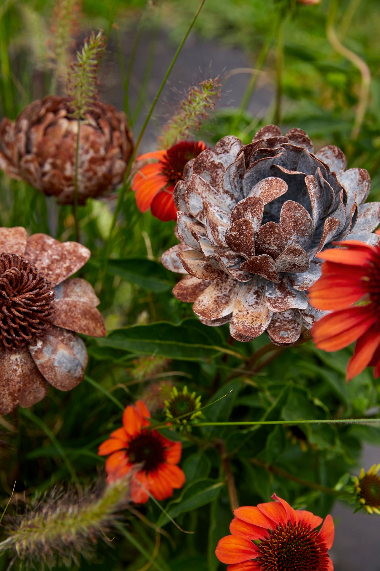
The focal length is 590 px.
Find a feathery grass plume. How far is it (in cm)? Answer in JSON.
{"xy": [85, 75], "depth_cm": 47.4}
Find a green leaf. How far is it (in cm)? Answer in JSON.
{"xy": [168, 339], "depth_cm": 50.0}
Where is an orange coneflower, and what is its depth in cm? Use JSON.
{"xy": [145, 455], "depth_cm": 50.3}
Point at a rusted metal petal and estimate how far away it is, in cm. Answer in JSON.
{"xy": [60, 358], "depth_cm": 44.3}
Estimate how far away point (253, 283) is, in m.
0.419
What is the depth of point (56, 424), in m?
0.656
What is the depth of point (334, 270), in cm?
35.2
